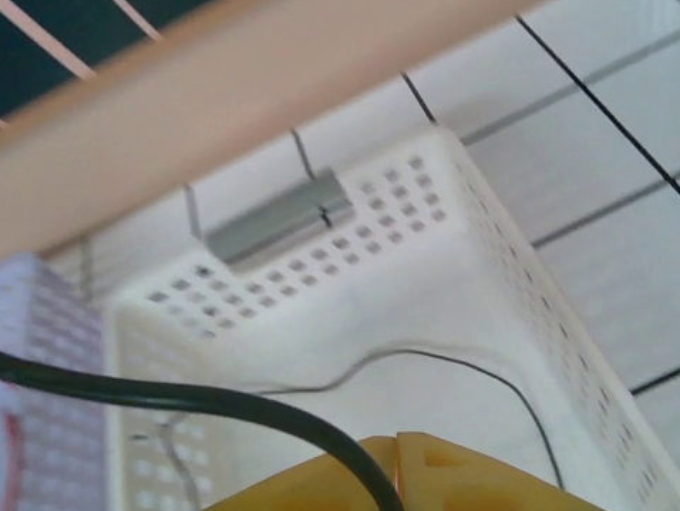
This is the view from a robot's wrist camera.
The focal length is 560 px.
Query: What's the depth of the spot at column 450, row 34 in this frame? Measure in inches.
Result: 17.6 in.
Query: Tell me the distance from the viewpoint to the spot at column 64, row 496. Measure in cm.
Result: 30.7 cm.
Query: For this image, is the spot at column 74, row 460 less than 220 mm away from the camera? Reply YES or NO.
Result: NO.
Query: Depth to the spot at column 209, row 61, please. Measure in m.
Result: 0.417 m.
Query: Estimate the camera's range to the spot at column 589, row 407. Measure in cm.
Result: 23.9 cm.
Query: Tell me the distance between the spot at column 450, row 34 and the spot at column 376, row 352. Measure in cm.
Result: 27.4 cm.
